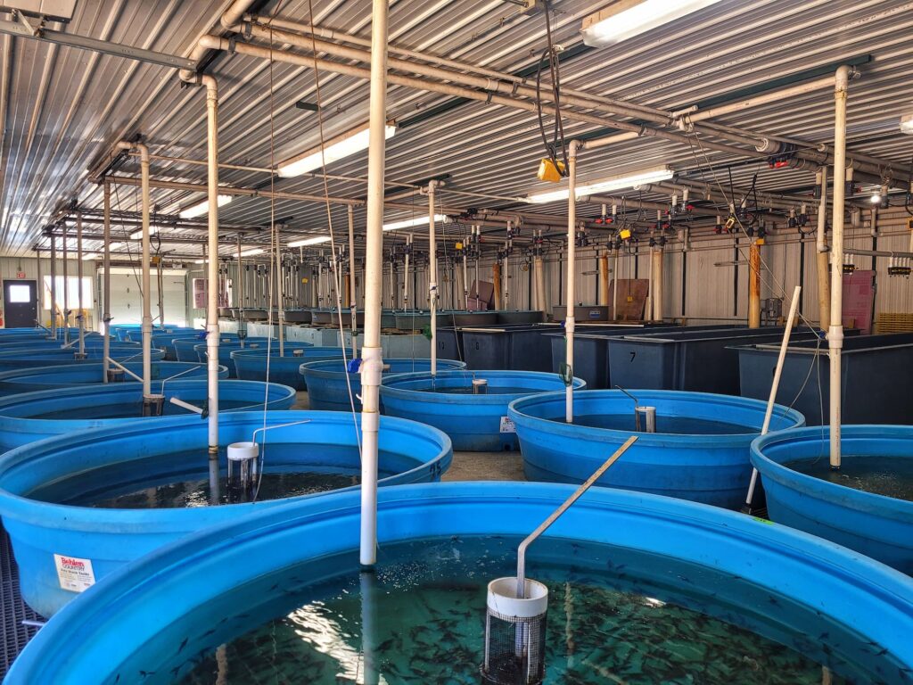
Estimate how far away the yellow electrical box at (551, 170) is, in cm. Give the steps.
Edge pixels: (537, 170), (565, 170)
Actual span ≈ 18.4 cm
Span in pixels = 565 − 537 = 28 px
Focal length ≈ 620 px
Depth = focal length × actual span / span in pixels = 620 × 18.4 / 28 = 407.4 cm
